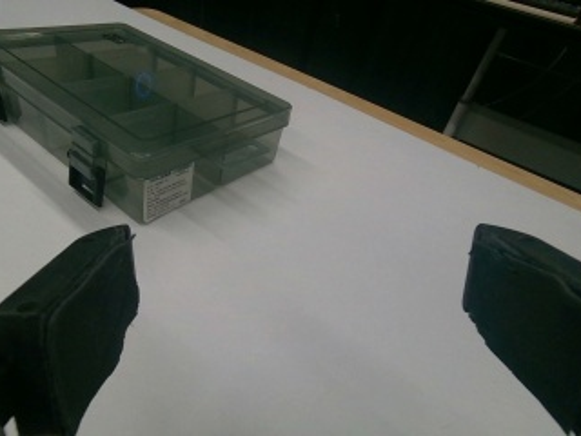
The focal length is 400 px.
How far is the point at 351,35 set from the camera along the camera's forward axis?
5.760 ft

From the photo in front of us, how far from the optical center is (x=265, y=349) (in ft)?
0.591

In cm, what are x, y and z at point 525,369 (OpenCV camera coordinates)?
(4.5, 2.9, 7.8)

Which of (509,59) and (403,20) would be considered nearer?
(509,59)

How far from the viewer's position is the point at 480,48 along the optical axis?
1.746 m

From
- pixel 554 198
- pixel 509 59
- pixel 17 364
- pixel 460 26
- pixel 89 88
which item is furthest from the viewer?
pixel 460 26

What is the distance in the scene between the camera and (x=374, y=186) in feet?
1.046

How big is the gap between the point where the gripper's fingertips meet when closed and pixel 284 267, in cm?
11.3

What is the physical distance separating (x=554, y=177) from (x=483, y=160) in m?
1.368

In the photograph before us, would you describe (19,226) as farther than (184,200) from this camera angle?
No

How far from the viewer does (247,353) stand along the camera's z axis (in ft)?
0.577

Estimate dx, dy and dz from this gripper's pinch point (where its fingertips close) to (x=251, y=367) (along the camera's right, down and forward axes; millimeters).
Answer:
(-18, 59, 59)

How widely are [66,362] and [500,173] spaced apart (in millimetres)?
456

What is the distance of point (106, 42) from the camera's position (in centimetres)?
33.9

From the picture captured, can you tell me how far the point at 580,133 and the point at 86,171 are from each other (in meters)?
1.848

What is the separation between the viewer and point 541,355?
0.074m

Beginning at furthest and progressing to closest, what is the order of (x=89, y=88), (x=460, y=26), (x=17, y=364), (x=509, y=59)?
(x=460, y=26), (x=509, y=59), (x=89, y=88), (x=17, y=364)

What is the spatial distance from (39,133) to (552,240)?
38.3 cm

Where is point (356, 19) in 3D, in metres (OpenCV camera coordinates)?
(0.280, -0.851, 1.703)

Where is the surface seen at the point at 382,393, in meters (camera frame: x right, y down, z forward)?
(0.040, 0.078, 0.178)

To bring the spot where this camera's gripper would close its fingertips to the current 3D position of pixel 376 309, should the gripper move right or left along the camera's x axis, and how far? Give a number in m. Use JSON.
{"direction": "right", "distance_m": 0.045}

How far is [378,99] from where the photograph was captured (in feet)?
6.668

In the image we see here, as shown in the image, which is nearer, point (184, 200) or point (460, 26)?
point (184, 200)

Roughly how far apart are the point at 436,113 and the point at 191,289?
197.7cm

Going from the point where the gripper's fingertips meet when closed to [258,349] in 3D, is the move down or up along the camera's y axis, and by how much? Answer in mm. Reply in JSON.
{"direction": "down", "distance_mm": 53}

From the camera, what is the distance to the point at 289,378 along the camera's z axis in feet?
0.564

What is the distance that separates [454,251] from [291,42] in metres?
1.431
